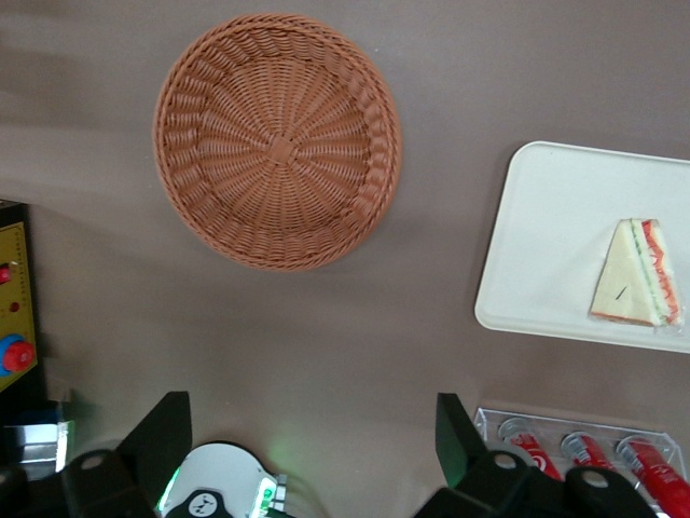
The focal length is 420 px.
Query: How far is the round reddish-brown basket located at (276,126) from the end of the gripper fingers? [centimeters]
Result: About 42.8 cm
